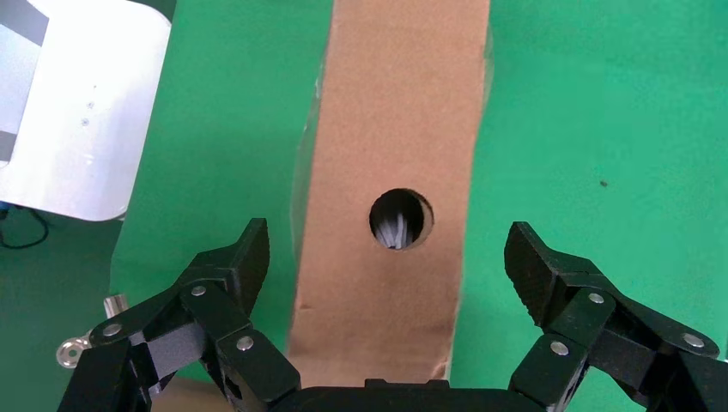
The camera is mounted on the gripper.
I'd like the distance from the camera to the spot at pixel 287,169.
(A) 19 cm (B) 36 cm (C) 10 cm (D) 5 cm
B
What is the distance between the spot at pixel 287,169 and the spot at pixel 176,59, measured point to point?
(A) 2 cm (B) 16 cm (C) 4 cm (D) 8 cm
B
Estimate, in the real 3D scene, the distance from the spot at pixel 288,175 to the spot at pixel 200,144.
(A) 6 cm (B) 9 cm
B
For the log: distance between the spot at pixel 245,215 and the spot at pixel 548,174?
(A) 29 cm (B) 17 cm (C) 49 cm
A
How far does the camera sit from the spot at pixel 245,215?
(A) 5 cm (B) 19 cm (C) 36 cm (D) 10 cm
C
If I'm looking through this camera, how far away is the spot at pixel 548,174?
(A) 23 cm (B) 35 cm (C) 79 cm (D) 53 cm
B
